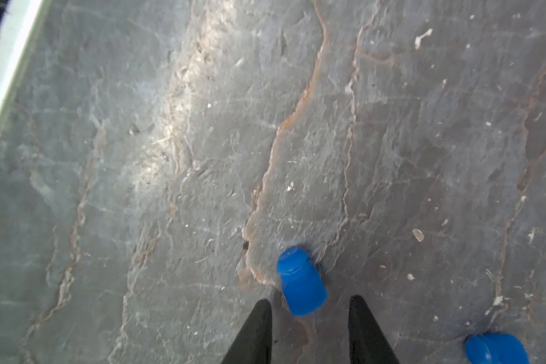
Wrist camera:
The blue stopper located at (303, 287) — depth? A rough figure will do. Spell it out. four inches
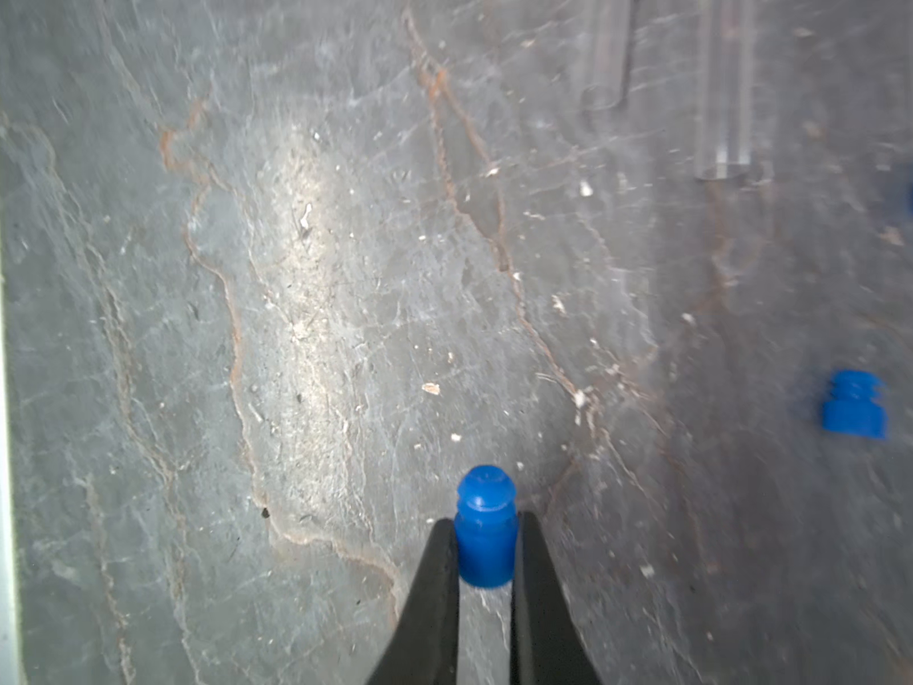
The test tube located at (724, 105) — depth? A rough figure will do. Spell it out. six inches
